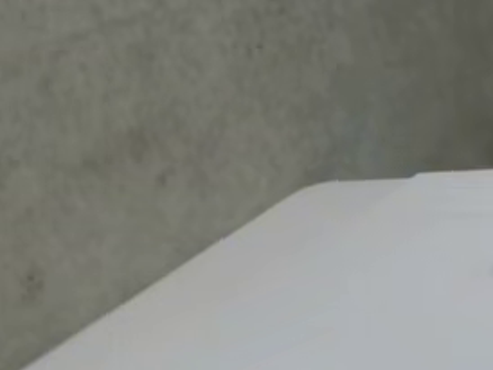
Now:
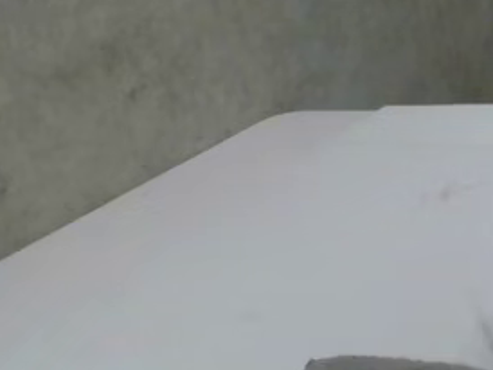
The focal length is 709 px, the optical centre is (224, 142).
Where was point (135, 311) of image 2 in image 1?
out of view
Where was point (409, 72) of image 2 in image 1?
[434, 133]
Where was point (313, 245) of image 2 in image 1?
[362, 330]
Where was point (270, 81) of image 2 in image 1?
[297, 153]
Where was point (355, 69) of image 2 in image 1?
[380, 134]
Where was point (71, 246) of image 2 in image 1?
[110, 341]
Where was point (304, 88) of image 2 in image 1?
[332, 158]
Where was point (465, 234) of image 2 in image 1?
out of view
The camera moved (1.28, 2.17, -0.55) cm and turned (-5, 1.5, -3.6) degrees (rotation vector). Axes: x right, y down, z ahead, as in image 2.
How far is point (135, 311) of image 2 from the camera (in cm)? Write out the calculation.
In image 1: out of view, so can't triangulate
Estimated depth ≈ 53.8 cm
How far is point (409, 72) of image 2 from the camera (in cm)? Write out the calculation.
In image 1: (434, 133)
Lens distortion: small
With the camera's turn undone = (434, 133) rotated by (5, -1.5, 3.6) degrees = (417, 84)
Parallax in y = 84 - 72 = 12 px
Pixels from centre = 84 - 142 = -58 px
Depth = (focal length · move down - pixels from centre · move ahead) / parallax = (709 · 2.17 - (-58) · (-0.55)) / 12 = (1538.53 - 31.9) / 12 = 1506.63 / 12 = 125.6 cm
